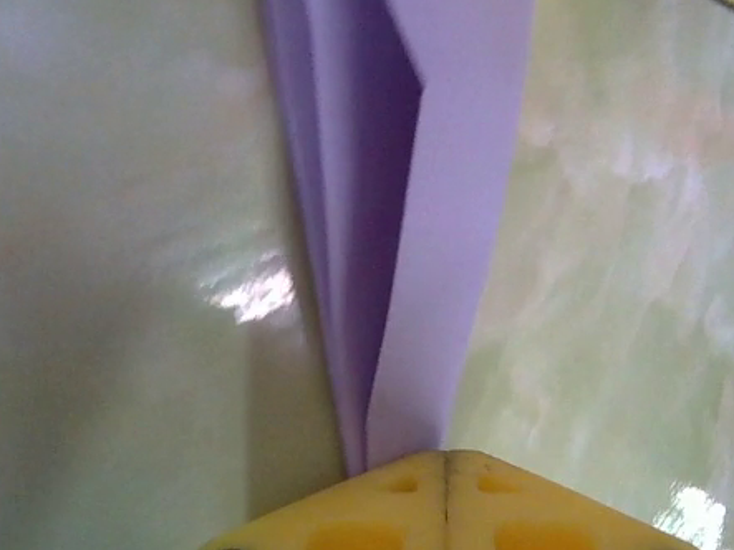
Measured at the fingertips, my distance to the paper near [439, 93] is 0.050 m.
